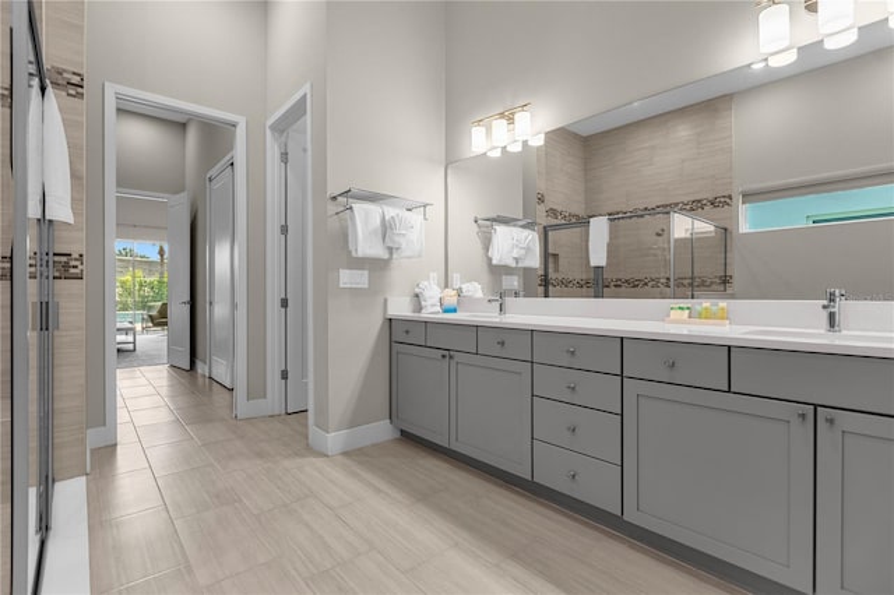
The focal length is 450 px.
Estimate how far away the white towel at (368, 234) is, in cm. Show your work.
Edge pixels: (368, 204), (368, 258)
Real size ≈ 32.8 cm
Size in pixels = 258 - 204 = 54 px
Distance = focal length * real size / size in pixels = 450 * 32.8 / 54 = 273.3 cm
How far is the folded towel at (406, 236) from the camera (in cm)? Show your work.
Edge pixels: (402, 209), (402, 258)
Real size ≈ 31.3 cm
Size in pixels = 258 - 209 = 49 px
Distance = focal length * real size / size in pixels = 450 * 31.3 / 49 = 287.4 cm
